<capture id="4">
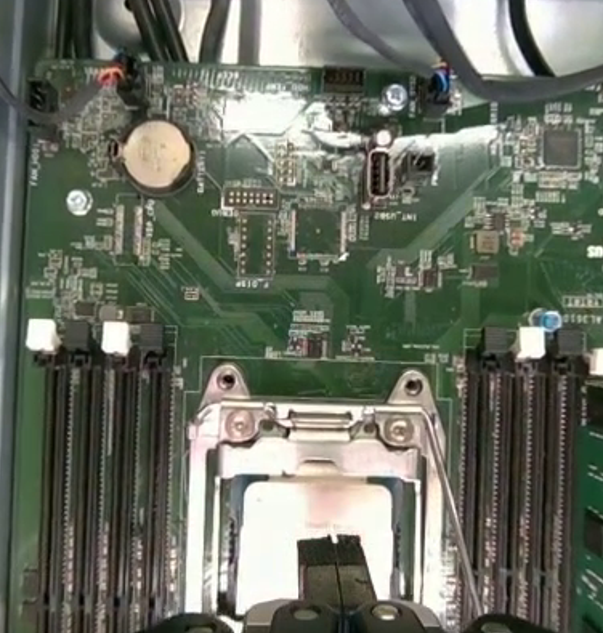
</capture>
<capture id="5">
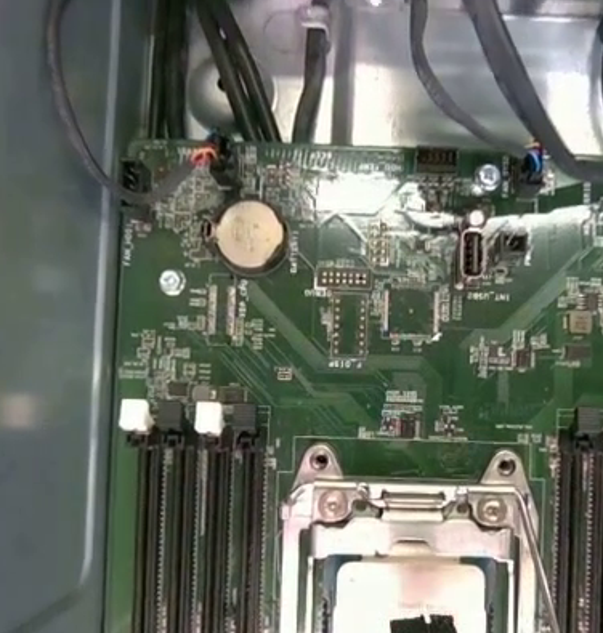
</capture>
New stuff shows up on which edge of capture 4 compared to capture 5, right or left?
right
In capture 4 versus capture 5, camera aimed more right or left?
right
